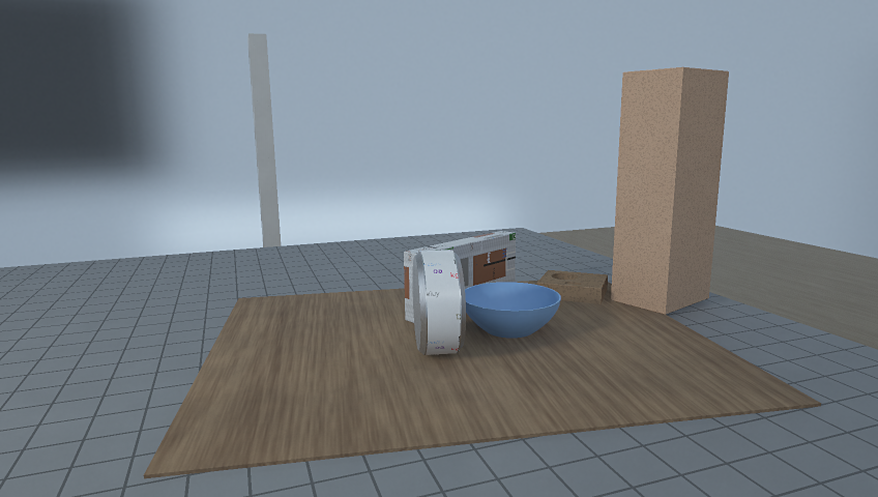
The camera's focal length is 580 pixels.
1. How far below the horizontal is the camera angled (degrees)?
12
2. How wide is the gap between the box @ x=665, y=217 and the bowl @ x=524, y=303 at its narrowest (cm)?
10.1
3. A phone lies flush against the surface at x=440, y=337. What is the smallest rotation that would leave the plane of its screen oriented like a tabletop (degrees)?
67
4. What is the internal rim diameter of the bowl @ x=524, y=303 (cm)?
8.8
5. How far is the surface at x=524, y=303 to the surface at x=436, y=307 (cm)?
15.3
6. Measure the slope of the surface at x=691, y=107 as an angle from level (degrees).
90
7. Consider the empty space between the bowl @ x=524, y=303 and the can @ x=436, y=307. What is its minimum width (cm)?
0.9
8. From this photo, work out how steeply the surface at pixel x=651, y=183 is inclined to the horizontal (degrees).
90
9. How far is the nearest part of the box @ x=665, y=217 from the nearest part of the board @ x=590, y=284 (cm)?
0.8
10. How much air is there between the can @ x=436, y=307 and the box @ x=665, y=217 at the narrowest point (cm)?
19.6
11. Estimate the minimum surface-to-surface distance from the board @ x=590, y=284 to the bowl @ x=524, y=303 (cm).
6.2
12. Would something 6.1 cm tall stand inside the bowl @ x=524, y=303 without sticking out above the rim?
No
